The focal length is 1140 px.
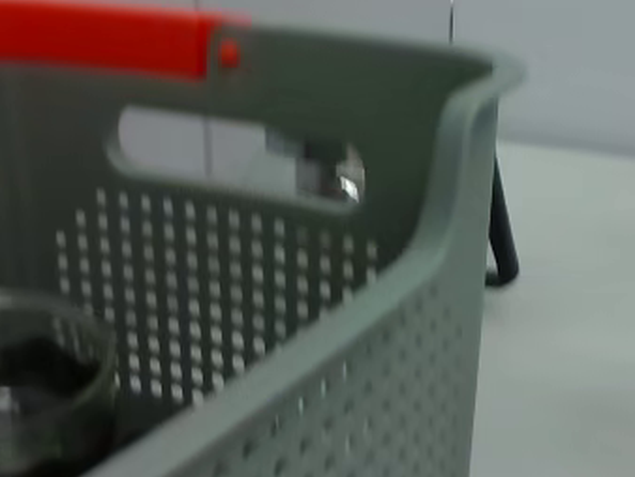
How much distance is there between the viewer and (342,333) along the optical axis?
25.0 centimetres

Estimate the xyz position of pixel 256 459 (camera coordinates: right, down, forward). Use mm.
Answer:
(-13, 46, 236)

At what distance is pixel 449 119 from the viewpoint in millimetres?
289

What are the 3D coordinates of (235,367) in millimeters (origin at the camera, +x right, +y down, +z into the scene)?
(-32, 51, 451)

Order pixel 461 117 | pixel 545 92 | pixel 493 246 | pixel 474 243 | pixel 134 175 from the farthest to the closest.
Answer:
pixel 545 92, pixel 493 246, pixel 134 175, pixel 474 243, pixel 461 117

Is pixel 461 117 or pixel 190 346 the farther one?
pixel 190 346

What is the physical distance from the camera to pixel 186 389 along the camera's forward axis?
18.34 inches

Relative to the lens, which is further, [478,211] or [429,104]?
[429,104]

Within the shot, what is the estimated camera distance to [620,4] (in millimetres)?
893

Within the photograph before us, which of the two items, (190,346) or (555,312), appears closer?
(190,346)

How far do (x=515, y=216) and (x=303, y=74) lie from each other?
0.409m

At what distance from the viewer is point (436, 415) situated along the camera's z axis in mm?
330

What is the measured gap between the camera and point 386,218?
39.7 cm

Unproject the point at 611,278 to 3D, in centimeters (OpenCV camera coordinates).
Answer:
(17.5, 2.4, 67.3)

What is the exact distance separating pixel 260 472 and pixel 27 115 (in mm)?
259

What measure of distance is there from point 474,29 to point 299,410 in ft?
2.453

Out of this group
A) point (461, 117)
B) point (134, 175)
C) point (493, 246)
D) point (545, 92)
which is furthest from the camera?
point (545, 92)

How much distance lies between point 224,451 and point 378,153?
0.185 m

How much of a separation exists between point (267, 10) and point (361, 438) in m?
0.455

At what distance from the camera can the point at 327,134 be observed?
0.401 meters

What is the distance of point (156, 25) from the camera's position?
16.77 inches

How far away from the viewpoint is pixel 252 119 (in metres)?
0.417

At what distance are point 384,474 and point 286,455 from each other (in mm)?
59
